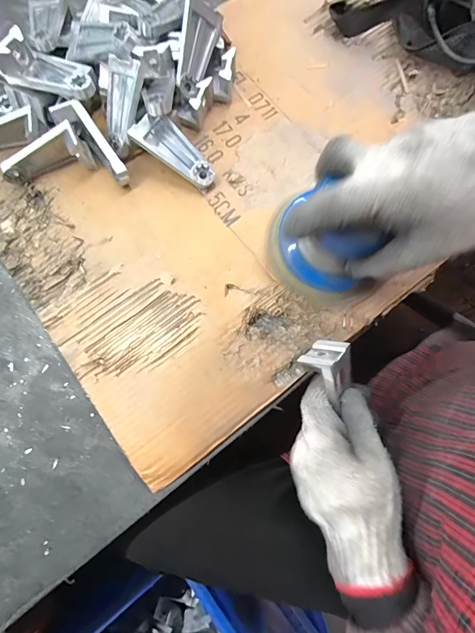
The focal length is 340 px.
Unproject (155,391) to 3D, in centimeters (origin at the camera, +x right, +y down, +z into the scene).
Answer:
(-7.8, 7.2, 32.4)

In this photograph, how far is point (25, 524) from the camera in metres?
0.307

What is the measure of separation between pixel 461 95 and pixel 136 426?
51.8cm

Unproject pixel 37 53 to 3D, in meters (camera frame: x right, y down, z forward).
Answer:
(-0.219, -0.287, 0.372)

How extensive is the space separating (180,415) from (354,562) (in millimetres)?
183

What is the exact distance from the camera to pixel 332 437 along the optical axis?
275 millimetres

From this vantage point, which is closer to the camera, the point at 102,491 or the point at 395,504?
the point at 395,504

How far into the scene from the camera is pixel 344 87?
410mm

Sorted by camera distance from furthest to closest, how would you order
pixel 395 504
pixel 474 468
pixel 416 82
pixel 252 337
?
pixel 416 82 → pixel 252 337 → pixel 395 504 → pixel 474 468

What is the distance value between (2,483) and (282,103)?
0.495 m

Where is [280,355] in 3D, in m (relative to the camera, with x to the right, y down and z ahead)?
(0.042, 0.039, 0.335)

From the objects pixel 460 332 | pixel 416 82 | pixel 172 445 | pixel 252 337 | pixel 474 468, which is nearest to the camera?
pixel 474 468

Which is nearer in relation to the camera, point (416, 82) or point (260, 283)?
point (260, 283)

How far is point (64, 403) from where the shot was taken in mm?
331

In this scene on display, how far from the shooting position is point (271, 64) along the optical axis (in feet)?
1.340

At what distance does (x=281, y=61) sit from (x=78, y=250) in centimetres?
33.0

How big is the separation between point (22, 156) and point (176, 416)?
31.5cm

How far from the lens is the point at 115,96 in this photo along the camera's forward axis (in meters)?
0.360

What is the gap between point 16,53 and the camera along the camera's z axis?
0.353m

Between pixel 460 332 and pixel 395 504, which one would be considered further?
pixel 460 332

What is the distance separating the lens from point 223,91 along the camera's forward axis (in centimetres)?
39.0

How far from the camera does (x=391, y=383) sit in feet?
1.445

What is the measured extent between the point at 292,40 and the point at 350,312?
0.351 m
